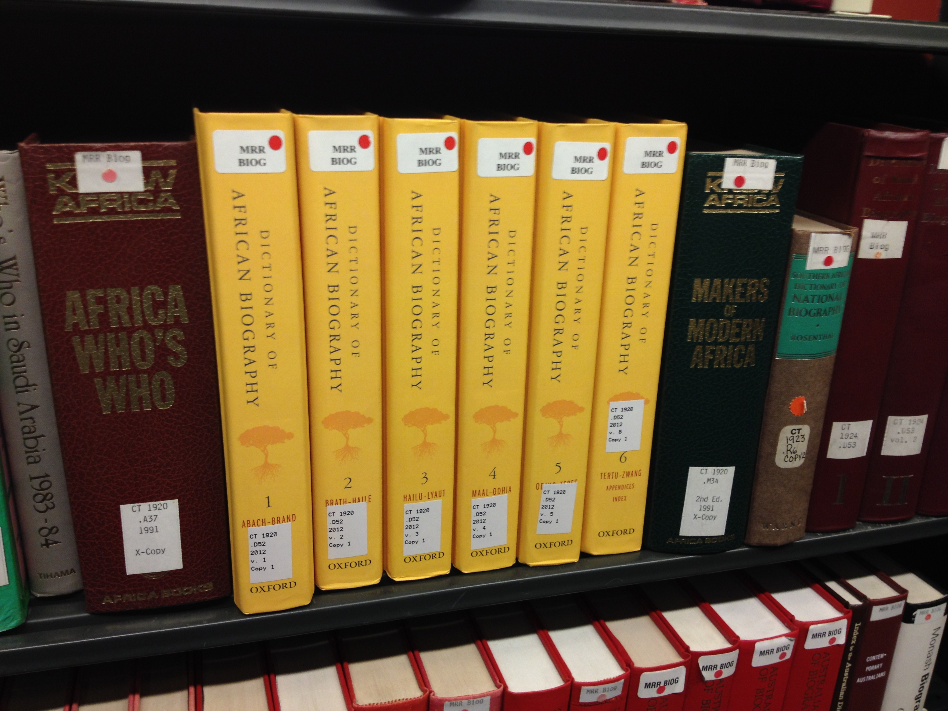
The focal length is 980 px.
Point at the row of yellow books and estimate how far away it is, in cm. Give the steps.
Location: (434, 339)
Edge pixels: (267, 609), (571, 123)
Span in the image = sqrt((571 - 267)**2 + (609 - 123)**2) = 573 px
True span ~ 33.6 cm
Depth = focal length * true span / span in the image = 980 * 33.6 / 573 = 57.5 cm
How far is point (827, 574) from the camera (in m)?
0.764
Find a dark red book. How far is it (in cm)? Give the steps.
Location: (134, 368)
Edge pixels: (103, 144), (160, 603)
Span in the image = sqrt((160 - 103)**2 + (603 - 144)**2) = 463 px
True span ~ 25.4 cm
Depth = focal length * true span / span in the image = 980 * 25.4 / 463 = 53.8 cm
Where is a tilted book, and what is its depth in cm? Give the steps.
Location: (259, 353)
Edge pixels: (244, 114), (278, 607)
Span in the image = sqrt((278 - 244)**2 + (607 - 114)**2) = 494 px
True span ~ 27.5 cm
Depth = focal length * true span / span in the image = 980 * 27.5 / 494 = 54.6 cm
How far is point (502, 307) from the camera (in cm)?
58.2
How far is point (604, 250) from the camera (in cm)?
59.2
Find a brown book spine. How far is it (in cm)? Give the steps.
Location: (799, 380)
Edge pixels: (771, 542), (828, 224)
Span in the image = sqrt((828 - 771)**2 + (542 - 224)**2) = 323 px
True span ~ 21.0 cm
Depth = focal length * true span / span in the image = 980 * 21.0 / 323 = 63.7 cm
